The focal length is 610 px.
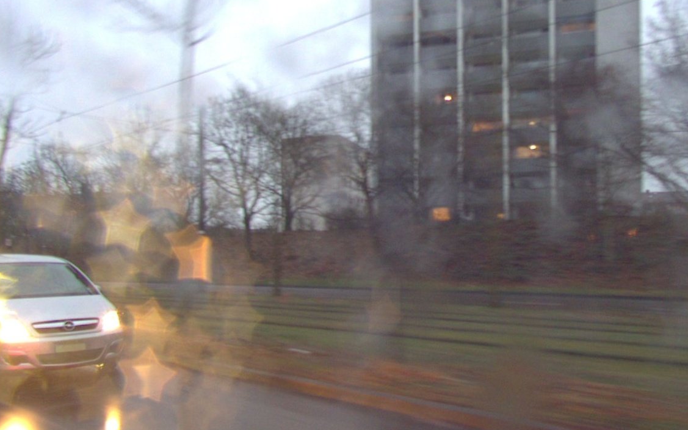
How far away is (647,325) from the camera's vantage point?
475 inches

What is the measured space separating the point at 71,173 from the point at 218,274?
37.7ft

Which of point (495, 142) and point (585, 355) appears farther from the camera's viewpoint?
point (495, 142)

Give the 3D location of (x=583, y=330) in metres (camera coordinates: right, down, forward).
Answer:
(4.59, 2.15, 11.15)

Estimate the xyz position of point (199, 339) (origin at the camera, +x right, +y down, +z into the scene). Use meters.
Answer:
(-2.43, 2.07, 10.56)

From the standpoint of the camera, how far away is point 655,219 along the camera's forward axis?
91.4ft

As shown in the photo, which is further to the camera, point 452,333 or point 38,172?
point 38,172

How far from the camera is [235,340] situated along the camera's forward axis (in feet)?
32.8

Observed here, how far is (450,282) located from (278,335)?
64.6ft

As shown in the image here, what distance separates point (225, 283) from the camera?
42234 millimetres

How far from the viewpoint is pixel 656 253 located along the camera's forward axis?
25055mm

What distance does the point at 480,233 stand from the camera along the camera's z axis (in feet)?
114

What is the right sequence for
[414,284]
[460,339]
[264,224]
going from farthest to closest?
[264,224] → [414,284] → [460,339]

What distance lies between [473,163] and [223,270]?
19.9 metres

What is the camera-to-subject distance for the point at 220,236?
5468cm

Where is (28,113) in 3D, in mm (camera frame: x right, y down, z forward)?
(-8391, -2606, 17532)

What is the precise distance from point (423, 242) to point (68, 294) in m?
28.7

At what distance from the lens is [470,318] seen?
46.7 ft

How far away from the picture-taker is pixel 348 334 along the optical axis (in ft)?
38.2

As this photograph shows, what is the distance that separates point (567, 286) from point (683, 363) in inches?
751

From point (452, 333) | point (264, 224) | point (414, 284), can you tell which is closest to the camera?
point (452, 333)

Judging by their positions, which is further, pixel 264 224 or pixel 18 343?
pixel 264 224

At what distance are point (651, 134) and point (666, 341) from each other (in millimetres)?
19351
